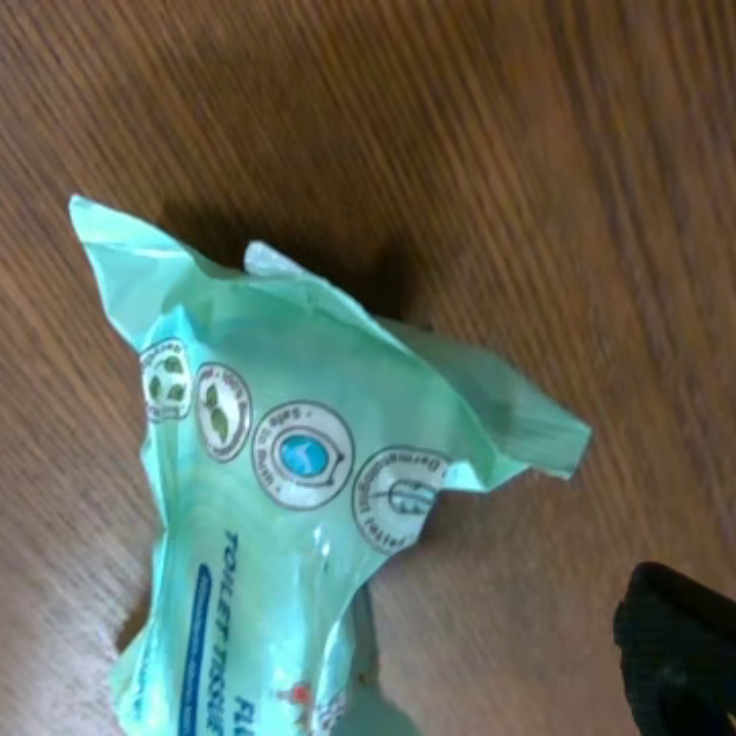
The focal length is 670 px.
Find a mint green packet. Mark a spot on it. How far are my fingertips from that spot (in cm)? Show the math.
Where the fingertips would meet: pixel (288, 604), depth ≈ 9.5 cm
Mint green packet: pixel (328, 416), depth ≈ 8.9 cm
Forward = object depth - fingertip depth = 8.9 - 9.5 = -0.6 cm
Right of the fingertips ≈ 0.5 cm
Down from the fingertips ≈ -2.8 cm
Total distance = sqrt(forward^2 + right^2 + down^2) = sqrt((-0.6)^2 + 0.5^2 + (-2.8)^2) = 2.9 cm
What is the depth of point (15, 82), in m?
0.11
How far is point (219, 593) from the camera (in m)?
0.10
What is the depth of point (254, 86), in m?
0.12
